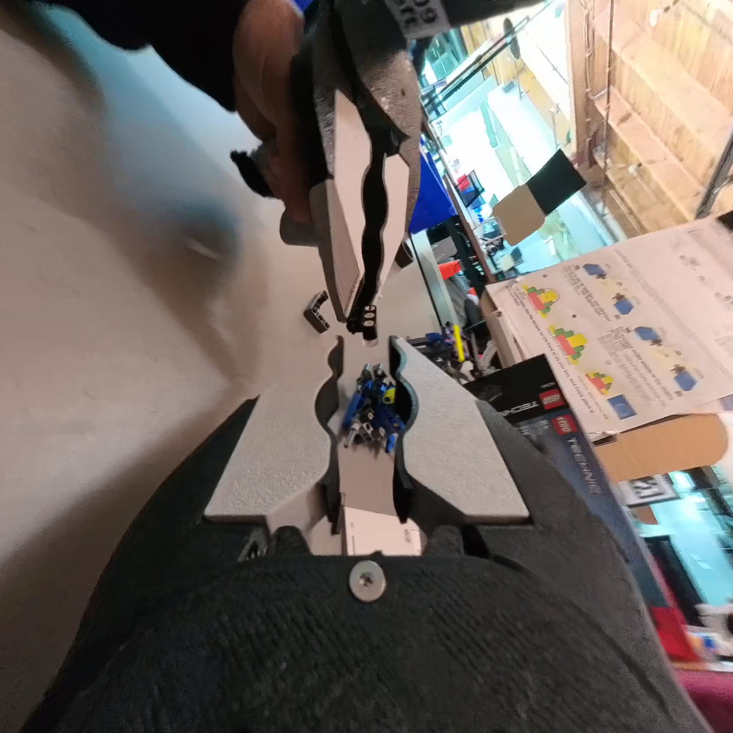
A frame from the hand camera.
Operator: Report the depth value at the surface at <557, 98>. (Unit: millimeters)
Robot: about 4923 millimeters
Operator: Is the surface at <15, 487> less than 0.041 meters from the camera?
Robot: no
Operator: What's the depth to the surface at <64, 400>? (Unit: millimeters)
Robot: about 111 millimeters
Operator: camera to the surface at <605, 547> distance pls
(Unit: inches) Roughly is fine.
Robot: about 2 inches
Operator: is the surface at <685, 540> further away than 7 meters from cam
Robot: no
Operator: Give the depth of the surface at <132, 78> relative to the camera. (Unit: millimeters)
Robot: about 197 millimeters
